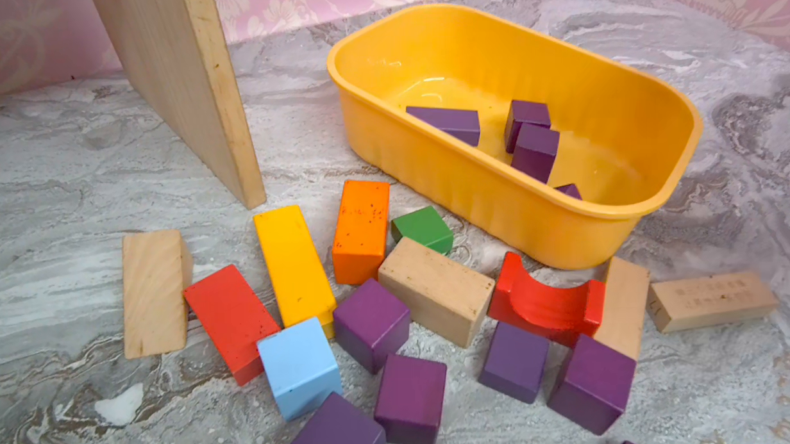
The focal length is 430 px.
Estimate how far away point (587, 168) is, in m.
0.350
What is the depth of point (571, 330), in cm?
23.8
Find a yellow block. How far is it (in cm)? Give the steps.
Pixel: (293, 263)
Edges: (271, 283), (323, 268)
Size in the image = √((323 − 271)² + (283 − 268)²) = 54 px
Real size ≈ 3.0 cm
Distance from the camera = focal length × real size / size in the image = 430 × 3.0 / 54 = 23.9 cm
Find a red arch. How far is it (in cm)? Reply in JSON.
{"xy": [558, 313], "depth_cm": 24.8}
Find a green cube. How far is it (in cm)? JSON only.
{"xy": [421, 225], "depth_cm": 27.9}
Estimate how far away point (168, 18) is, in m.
0.227
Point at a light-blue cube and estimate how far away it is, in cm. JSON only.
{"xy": [297, 356], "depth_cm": 20.2}
